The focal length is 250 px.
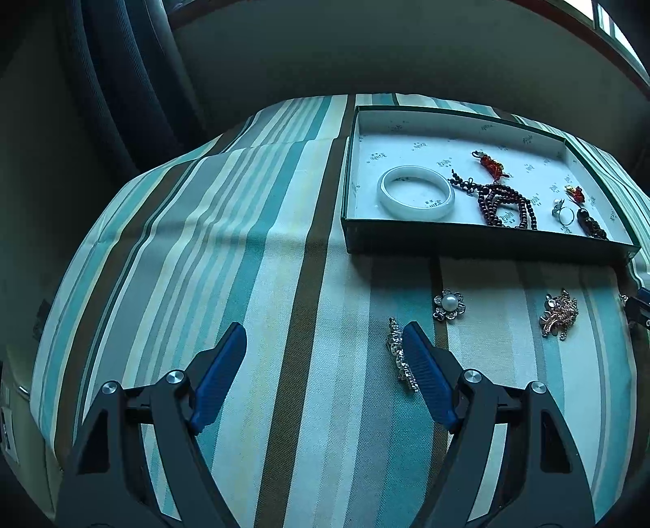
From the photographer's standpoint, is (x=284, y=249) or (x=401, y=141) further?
(x=401, y=141)

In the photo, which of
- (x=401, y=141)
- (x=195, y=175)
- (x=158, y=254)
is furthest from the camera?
(x=195, y=175)

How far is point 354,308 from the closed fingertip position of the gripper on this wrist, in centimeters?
2.9

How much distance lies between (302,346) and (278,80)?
74.9 centimetres

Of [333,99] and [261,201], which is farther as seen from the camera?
[333,99]

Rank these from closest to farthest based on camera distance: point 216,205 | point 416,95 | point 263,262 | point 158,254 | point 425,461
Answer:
1. point 425,461
2. point 263,262
3. point 158,254
4. point 216,205
5. point 416,95

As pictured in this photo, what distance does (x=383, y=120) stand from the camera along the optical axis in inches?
10.64

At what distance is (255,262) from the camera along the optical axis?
185mm

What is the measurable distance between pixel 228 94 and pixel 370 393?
0.859 m

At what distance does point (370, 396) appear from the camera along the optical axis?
0.395 ft

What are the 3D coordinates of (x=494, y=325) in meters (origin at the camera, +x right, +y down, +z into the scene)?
(0.108, 0.040, 0.130)

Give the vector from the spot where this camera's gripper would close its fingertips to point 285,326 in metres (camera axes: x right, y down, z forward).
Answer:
(-0.025, 0.005, 0.021)

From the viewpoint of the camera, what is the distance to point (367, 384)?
12.4cm

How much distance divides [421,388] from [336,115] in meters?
0.412

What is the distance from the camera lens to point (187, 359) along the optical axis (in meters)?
0.144

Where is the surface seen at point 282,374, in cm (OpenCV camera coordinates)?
(-2.5, 6.5, 13.4)

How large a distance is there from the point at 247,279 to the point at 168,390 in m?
0.120

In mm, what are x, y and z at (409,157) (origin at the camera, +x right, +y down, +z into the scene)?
(89, -113, 239)

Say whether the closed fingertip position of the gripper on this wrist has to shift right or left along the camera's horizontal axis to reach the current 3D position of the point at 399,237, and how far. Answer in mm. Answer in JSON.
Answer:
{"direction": "right", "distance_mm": 47}

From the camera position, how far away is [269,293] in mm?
168

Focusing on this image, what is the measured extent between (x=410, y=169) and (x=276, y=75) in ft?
2.055

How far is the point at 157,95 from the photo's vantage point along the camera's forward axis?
456 mm

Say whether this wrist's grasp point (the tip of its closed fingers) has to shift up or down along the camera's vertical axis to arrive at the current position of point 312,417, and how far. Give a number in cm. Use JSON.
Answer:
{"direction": "down", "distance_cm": 4.9}

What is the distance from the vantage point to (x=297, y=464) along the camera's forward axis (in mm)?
101

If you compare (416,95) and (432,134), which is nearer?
(432,134)

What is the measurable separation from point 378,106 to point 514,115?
37.9 cm

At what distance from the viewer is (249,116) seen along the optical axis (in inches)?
27.18
